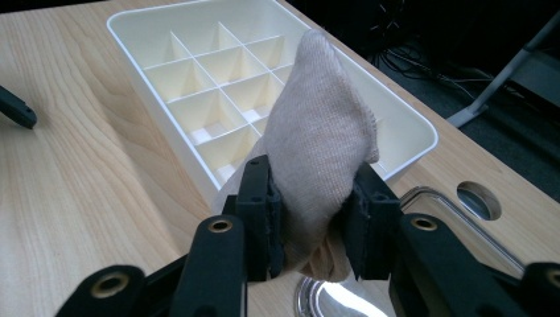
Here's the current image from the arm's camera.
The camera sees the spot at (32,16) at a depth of 39.3 cm.
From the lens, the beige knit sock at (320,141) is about 8.1 cm away.
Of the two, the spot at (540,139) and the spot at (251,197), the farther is the spot at (540,139).
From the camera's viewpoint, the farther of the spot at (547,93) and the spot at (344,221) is the spot at (547,93).
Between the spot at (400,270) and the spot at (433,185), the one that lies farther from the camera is the spot at (433,185).
